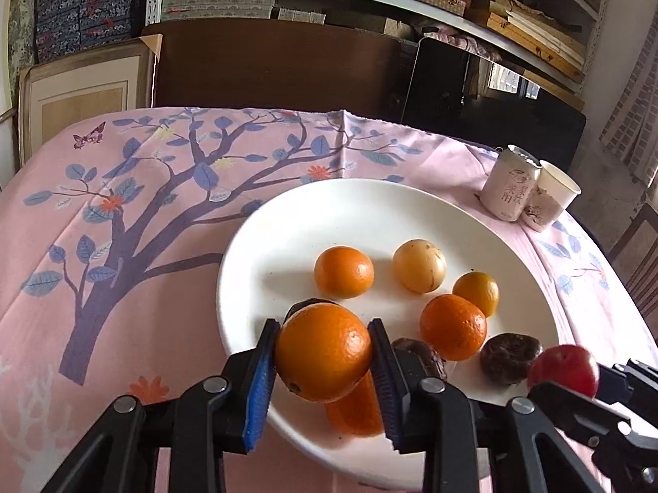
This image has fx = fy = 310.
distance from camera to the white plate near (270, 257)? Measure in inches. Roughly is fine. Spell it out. eight inches
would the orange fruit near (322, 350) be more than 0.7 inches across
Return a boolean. true
